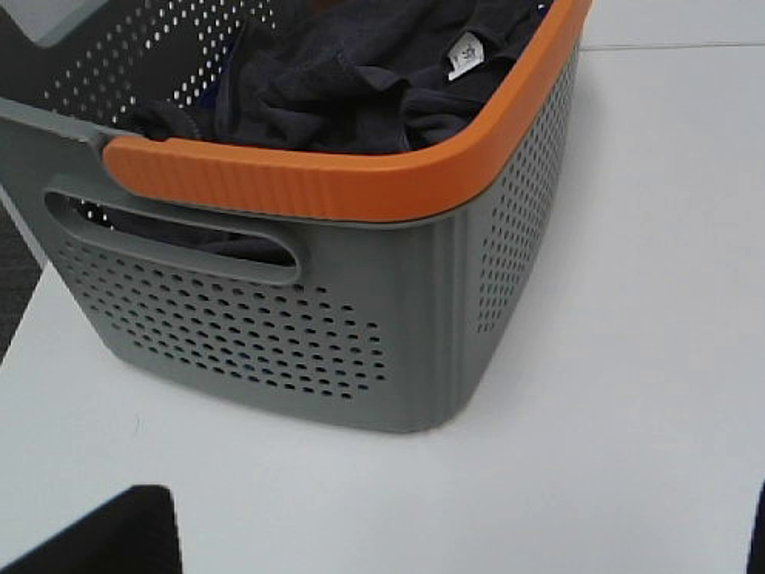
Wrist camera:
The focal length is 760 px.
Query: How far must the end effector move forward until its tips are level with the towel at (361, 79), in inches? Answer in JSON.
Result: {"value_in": 16.1}
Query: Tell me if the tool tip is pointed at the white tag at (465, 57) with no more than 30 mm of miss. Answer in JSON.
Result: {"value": false}
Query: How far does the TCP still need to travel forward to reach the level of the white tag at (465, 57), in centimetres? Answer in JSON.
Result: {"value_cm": 42.6}
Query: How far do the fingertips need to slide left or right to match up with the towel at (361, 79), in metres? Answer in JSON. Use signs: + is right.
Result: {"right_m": -0.059}
